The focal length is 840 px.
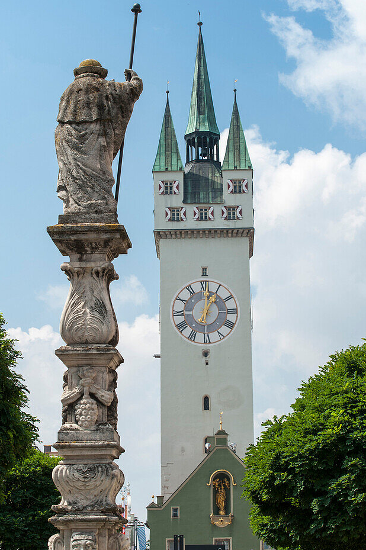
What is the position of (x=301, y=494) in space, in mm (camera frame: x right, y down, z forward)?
(3558, 6616, 25314)

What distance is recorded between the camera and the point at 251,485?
27.5 metres

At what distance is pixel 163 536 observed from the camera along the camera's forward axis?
186 feet

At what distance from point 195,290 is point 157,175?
10.5 metres

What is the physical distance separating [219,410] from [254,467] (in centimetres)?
3357

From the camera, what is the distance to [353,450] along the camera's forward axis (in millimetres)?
24781

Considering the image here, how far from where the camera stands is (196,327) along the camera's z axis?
64.5 meters

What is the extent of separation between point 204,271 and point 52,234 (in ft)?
186

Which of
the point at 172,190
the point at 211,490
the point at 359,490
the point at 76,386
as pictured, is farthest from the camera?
the point at 172,190

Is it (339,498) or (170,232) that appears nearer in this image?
(339,498)

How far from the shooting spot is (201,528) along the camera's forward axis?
56.3 m

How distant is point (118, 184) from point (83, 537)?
424cm

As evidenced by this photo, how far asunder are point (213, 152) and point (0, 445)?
51.6 metres

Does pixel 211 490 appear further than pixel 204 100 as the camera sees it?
No

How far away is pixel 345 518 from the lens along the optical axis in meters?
23.8

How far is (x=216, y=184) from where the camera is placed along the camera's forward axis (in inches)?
2736

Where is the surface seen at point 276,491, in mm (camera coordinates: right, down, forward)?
(2908, 6757, 26197)

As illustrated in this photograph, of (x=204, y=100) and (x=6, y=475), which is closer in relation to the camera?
(x=6, y=475)

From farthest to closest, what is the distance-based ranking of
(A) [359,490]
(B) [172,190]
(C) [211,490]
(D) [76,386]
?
(B) [172,190] > (C) [211,490] > (A) [359,490] > (D) [76,386]

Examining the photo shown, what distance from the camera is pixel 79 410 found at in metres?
8.77

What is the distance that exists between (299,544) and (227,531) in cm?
3166

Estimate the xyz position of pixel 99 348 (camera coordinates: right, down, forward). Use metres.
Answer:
(-0.89, 0.78, 8.94)

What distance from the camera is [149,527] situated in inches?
2243
